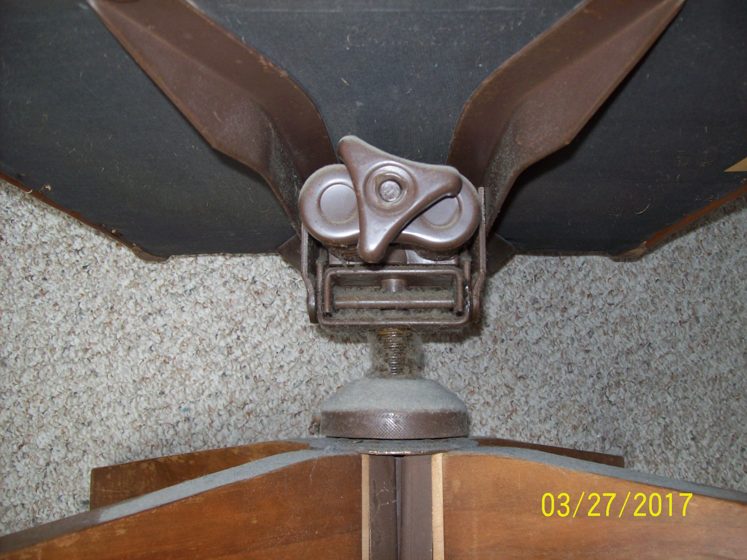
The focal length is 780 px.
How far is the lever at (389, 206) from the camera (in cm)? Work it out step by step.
Endpoints: (306, 182), (473, 234)
True span ≈ 8.4 cm
Span in pixels = √((473 − 306)² + (234 − 182)²) = 175 px
Distance from the camera = focal length × true span / span in pixels = 780 × 8.4 / 175 = 37.4 cm
